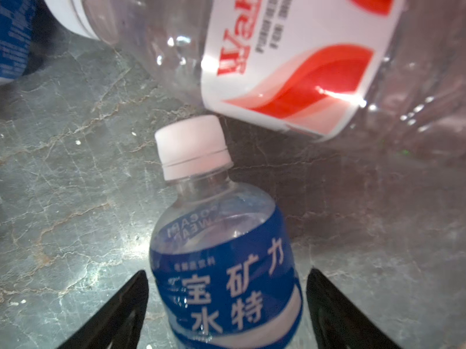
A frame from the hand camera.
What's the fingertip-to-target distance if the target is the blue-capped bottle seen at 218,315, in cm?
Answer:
3.0
